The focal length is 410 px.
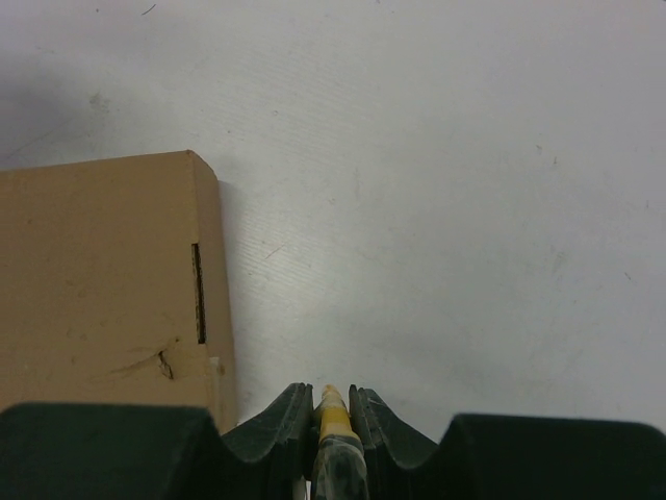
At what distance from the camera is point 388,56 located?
30.9 centimetres

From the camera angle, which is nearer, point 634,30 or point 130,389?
point 130,389

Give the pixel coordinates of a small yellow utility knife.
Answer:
(335,422)

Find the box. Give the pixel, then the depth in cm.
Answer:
[99,282], 23.0 cm

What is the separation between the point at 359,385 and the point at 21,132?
308 mm

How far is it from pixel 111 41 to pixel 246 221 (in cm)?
17.1

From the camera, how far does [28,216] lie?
0.761ft

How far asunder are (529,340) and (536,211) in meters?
0.09

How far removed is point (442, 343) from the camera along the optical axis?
11.60 inches

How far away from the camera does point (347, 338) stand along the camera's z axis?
0.29m

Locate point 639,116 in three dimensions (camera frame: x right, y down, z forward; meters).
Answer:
(0.237, -0.101, 0.310)

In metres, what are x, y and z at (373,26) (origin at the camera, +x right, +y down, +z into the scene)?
(0.032, -0.169, 0.310)

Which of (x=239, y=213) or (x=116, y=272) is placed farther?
(x=239, y=213)

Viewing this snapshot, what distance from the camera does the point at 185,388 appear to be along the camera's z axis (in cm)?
22.8

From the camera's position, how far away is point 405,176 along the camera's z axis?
0.30 metres

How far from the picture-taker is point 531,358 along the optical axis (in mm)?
295

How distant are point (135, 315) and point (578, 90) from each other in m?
0.35

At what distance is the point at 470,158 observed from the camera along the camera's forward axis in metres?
0.30
